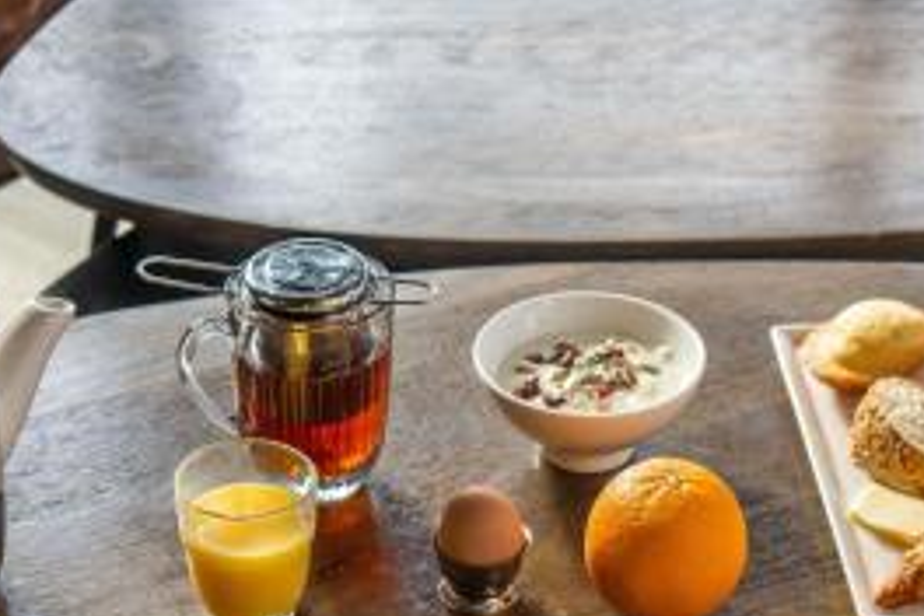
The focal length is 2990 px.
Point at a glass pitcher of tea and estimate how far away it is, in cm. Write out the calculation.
Pixel: (302, 351)
Opposite edges: (246, 260), (372, 467)
Size in the image = √((372 − 246)² + (467 − 260)²) = 242 px
Real size ≈ 12.4 cm
Depth = focal length × real size ÷ size in the image = 2990 × 12.4 ÷ 242 = 153.2 cm
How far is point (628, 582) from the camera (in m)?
1.467
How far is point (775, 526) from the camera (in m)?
1.565
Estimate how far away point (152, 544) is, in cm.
156.1
